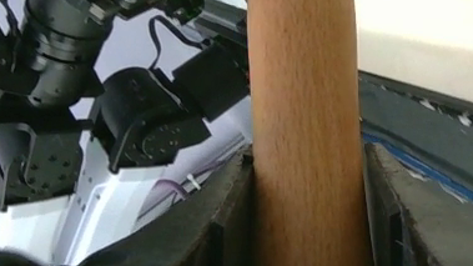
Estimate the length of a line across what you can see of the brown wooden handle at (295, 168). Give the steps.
Actual size ≈ 2.4 cm
Edge pixels: (255, 168), (363, 168)
Apparent size = 363 − 255 = 108 px
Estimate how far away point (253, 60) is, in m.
0.133
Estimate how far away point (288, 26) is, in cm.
12.9
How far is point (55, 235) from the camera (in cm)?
46.4
